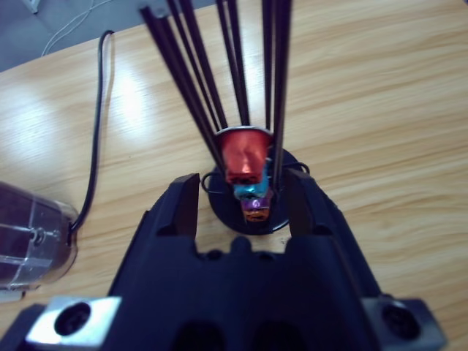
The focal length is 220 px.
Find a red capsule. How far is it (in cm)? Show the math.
Location: (244, 144)
Edges: (244, 126), (244, 183)
Apparent span = 183 - 126 = 57 px
Physical span: about 3.0 cm
Distance from the camera = focal length * physical span / apparent span = 220 * 3.0 / 57 = 11.6 cm
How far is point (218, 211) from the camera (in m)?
0.24
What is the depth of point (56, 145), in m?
0.31
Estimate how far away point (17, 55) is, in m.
1.77
